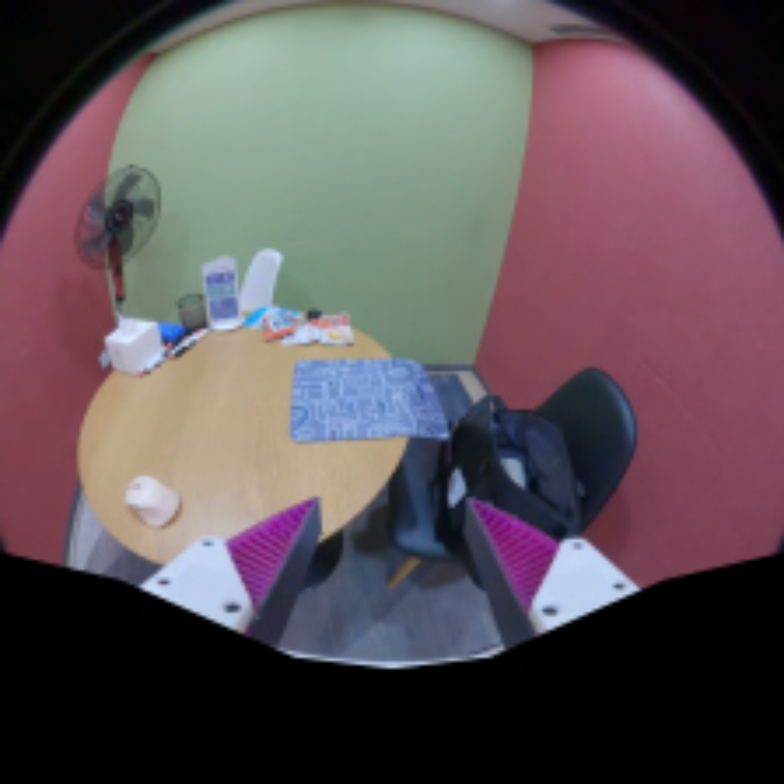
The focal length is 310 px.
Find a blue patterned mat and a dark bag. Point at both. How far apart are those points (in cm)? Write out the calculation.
Blue patterned mat: pixel (372, 400), depth ≈ 60.5 cm
Dark bag: pixel (533, 456), depth ≈ 72.9 cm
Offset across the image ≈ 43.6 cm
Depth offset = 72.9 - 60.5 = 12.4 cm
Total distance = √(offset across the image² + depth offset²) = √(43.6² + 12.4²) = 45.3 cm
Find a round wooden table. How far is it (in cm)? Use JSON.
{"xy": [229, 439], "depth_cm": 47.6}
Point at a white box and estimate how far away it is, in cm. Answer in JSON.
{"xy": [134, 344], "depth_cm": 52.7}
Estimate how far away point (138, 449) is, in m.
0.406
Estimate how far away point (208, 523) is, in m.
0.346
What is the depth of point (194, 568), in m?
0.073
